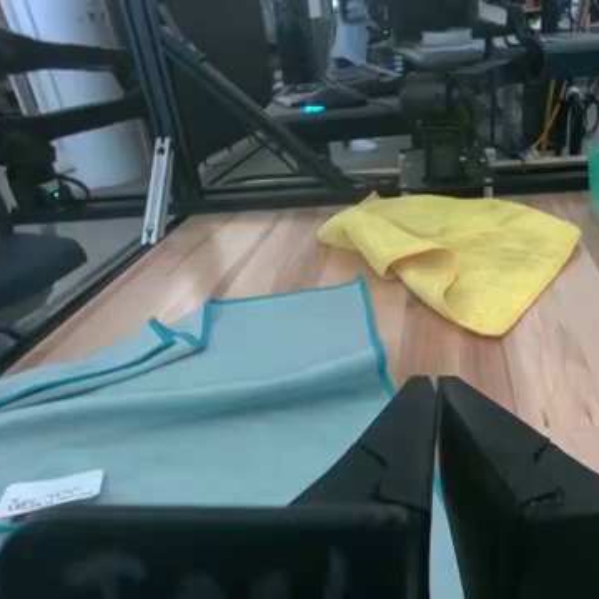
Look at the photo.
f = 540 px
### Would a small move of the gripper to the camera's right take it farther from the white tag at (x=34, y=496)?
yes

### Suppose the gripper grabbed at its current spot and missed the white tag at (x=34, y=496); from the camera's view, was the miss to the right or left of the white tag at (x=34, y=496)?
right

